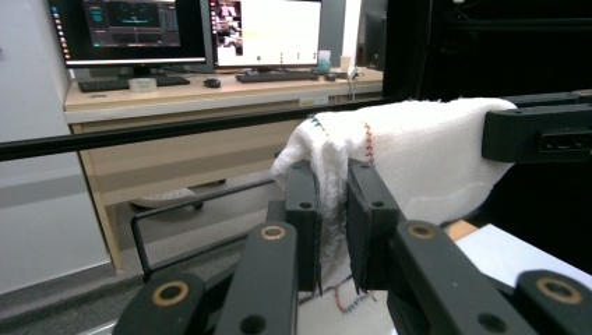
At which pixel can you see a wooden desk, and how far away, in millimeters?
(173, 150), 1280 millimeters

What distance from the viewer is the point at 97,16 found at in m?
1.278

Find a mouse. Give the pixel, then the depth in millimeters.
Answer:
(212,83), 1331 millimeters

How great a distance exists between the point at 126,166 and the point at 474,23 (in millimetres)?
1512

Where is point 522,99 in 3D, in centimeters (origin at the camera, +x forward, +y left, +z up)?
(14.4, -10.9, 3.3)

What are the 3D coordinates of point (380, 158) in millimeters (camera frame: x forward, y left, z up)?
(101, -28, 3)

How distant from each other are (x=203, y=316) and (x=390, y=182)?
0.079 metres

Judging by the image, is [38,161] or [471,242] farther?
[38,161]

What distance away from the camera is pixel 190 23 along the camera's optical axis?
4.812 feet

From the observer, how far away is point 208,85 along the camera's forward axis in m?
1.342

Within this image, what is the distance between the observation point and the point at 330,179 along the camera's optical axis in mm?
92

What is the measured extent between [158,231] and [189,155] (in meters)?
0.531

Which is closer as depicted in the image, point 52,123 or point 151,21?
point 52,123

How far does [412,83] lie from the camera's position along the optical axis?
137.4 centimetres

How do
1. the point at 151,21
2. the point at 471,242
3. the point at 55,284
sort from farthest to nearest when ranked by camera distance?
the point at 151,21, the point at 55,284, the point at 471,242

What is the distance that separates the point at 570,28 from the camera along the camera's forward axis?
3.144 feet

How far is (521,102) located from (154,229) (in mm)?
1720

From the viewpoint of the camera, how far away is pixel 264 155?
152.0 centimetres

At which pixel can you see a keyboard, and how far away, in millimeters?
[111,85], 1224 millimeters

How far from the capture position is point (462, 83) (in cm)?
140.1
